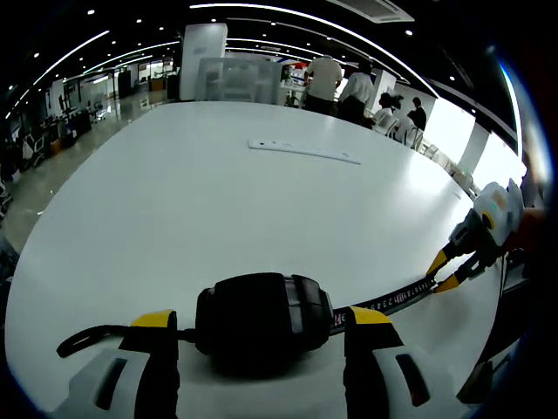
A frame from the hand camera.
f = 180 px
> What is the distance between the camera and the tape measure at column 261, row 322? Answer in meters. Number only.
0.068
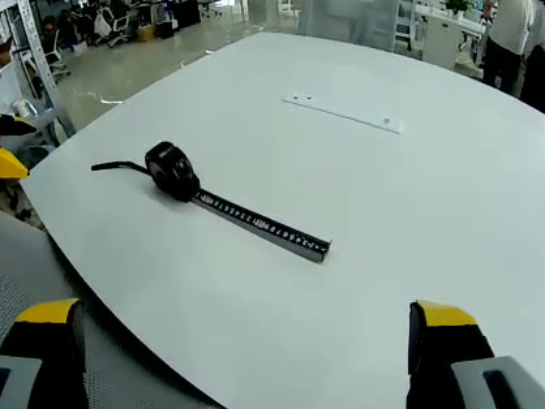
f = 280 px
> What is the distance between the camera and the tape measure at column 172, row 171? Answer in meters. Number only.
0.396
